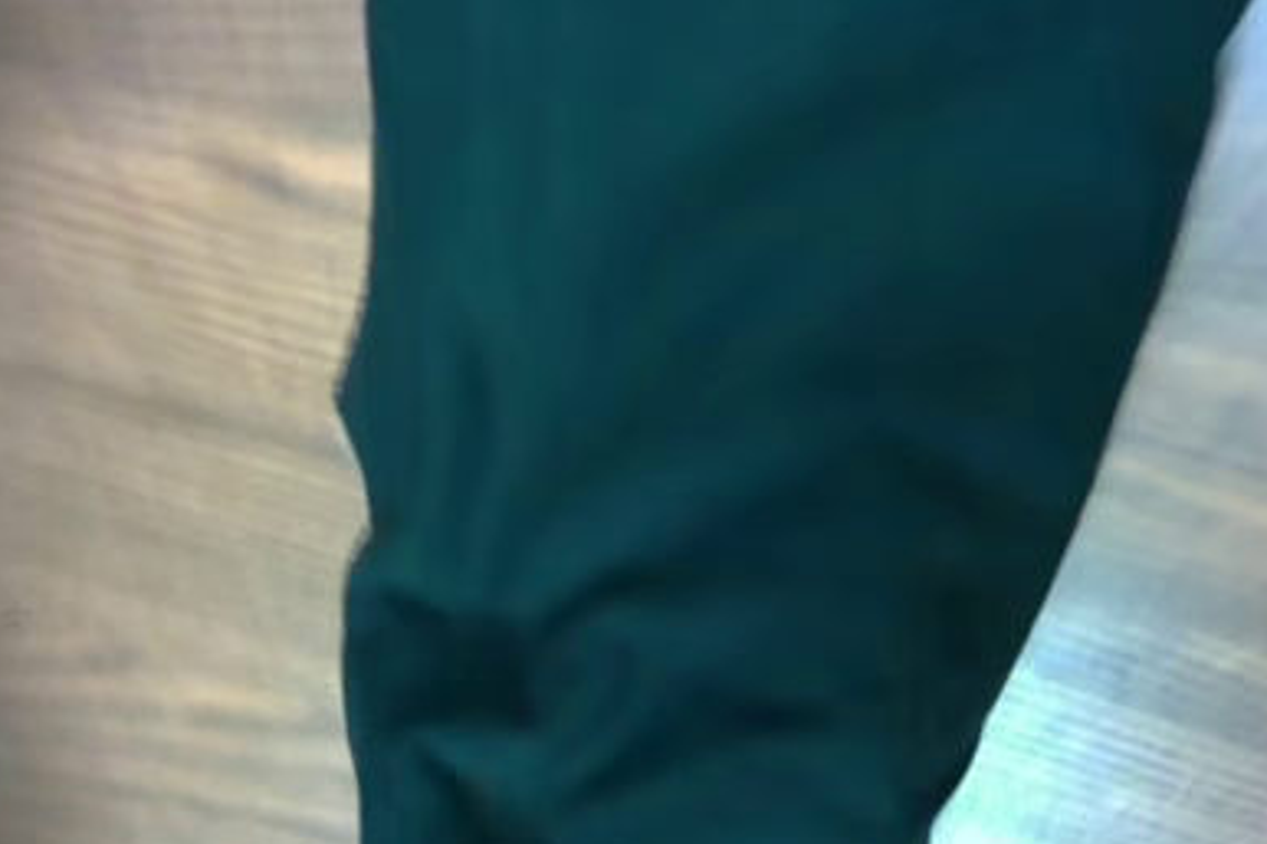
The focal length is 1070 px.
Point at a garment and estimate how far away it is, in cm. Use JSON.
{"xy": [779, 224], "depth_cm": 21.4}
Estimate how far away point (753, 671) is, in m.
0.252
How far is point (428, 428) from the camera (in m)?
0.256
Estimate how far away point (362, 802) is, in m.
0.313
